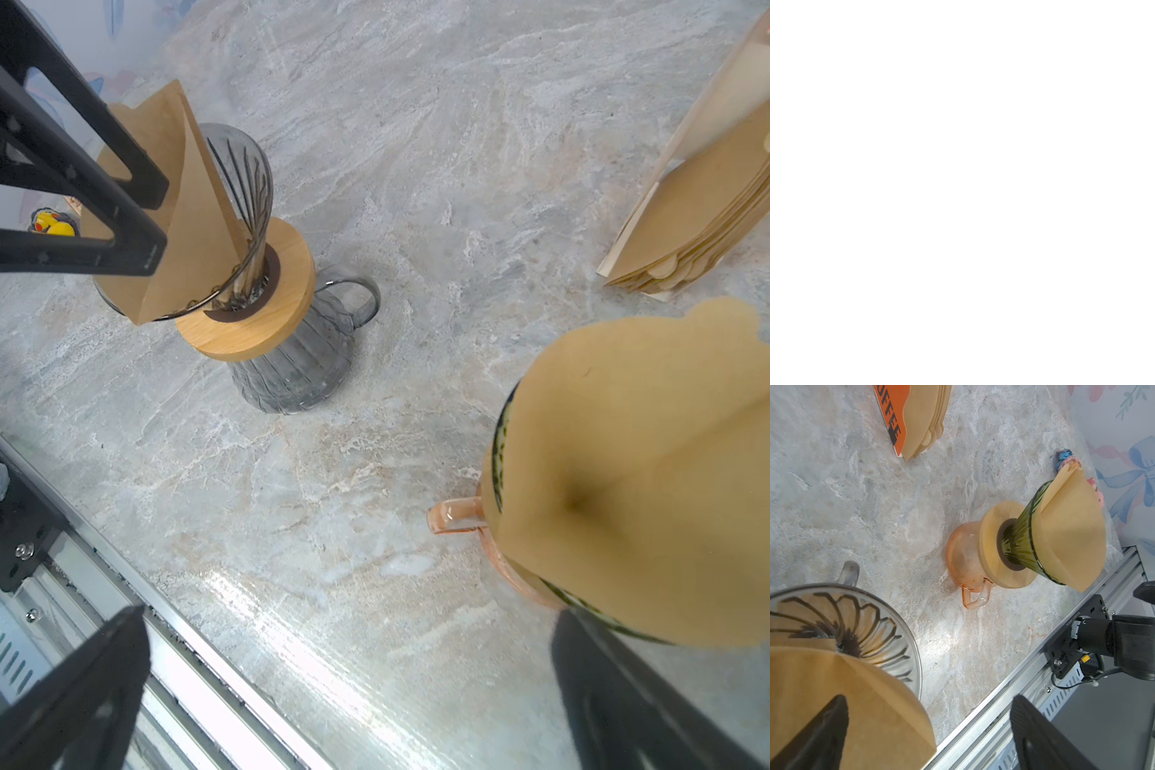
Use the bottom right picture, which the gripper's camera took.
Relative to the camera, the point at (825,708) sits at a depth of 0.074 m.
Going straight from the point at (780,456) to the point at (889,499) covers 0.132 m.
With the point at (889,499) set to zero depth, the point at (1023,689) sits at 0.107 m.
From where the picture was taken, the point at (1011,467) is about 0.425 m away.
